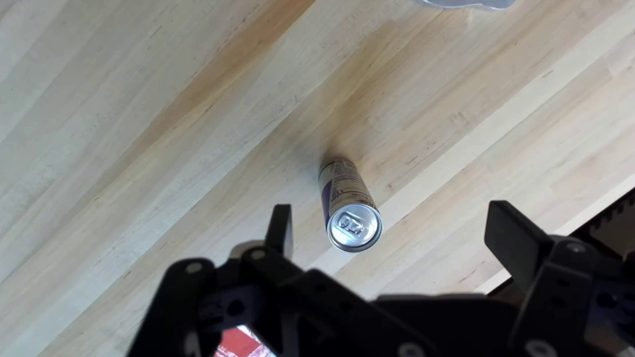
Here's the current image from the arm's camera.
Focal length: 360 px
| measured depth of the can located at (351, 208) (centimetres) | 32.6 |
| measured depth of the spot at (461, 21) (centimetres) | 40.2 |
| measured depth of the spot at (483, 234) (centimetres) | 50.0 |
